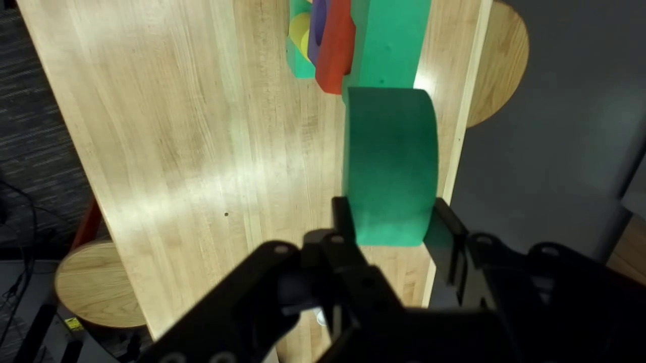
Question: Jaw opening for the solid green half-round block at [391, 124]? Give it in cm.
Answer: 4.0

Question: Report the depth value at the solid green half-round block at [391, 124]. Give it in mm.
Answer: 162

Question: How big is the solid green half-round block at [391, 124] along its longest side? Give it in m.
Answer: 0.074

